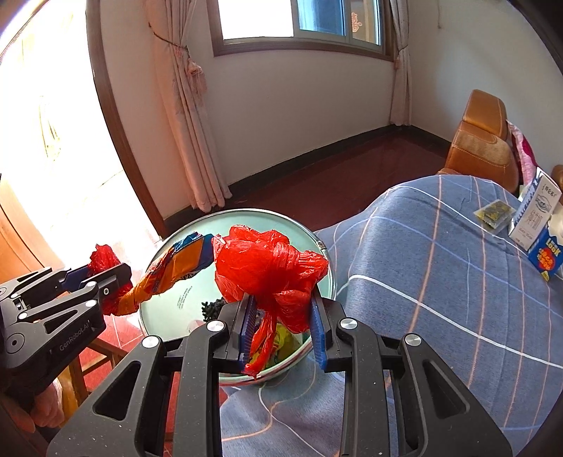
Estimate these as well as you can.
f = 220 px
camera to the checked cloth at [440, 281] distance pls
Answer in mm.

179 mm

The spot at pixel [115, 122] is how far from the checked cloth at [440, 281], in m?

1.130 m

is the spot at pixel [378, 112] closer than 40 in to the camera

no

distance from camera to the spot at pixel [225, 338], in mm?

72 mm

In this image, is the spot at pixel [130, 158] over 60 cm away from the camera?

yes

